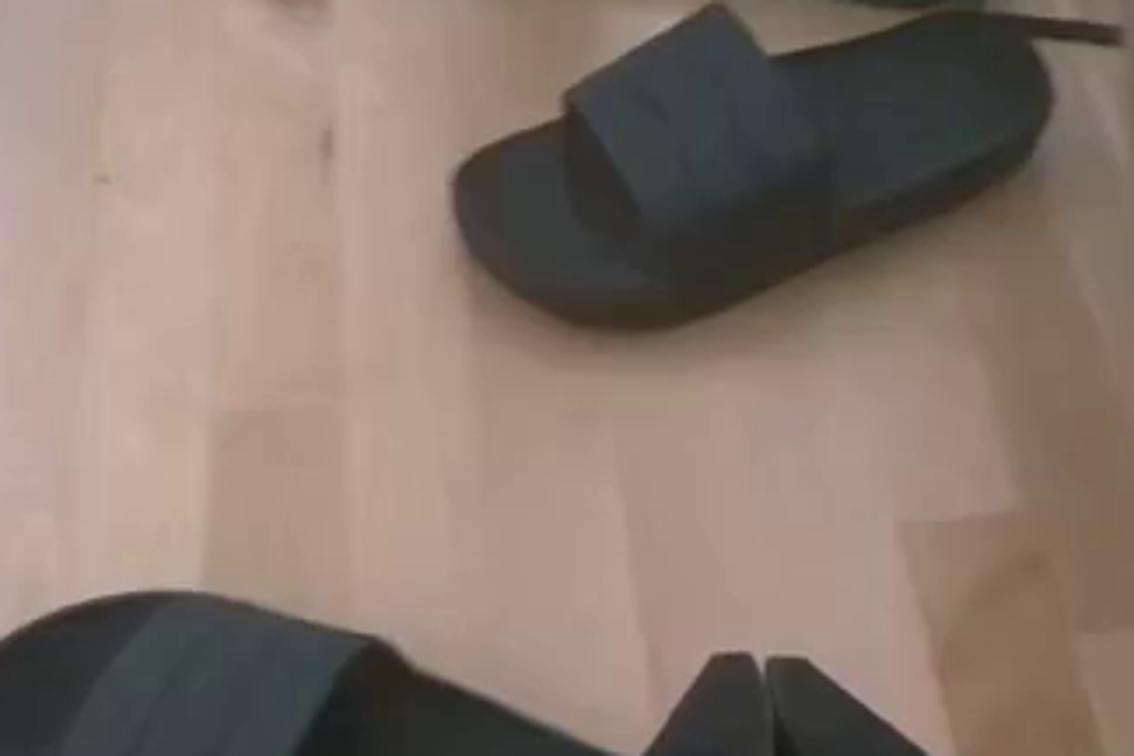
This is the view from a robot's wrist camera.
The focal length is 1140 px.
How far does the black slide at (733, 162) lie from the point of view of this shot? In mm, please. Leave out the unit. 394
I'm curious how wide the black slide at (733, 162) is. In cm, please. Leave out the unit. 8.8
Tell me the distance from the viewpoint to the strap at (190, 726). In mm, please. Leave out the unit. 300
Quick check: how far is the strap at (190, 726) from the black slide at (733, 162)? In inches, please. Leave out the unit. 9.9
